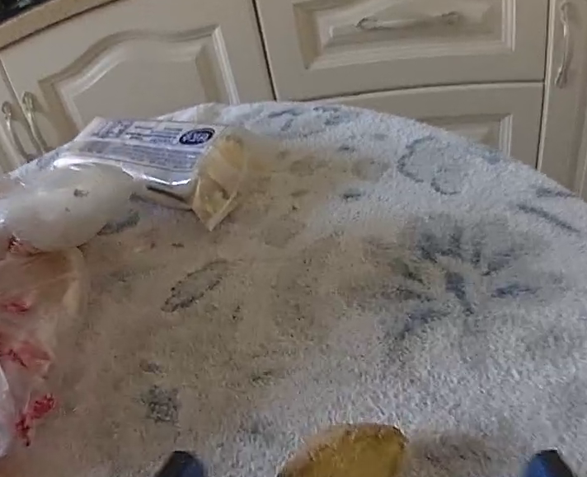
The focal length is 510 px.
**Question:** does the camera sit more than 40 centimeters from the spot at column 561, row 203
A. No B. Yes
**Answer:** A.

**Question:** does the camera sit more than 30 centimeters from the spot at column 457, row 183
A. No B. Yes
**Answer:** A.

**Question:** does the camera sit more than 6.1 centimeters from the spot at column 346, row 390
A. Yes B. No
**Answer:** A.

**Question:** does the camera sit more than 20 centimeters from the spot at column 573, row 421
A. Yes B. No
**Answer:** B.

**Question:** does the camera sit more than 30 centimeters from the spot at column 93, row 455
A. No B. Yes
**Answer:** A.

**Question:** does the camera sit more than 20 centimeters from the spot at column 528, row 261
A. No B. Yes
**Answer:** A.

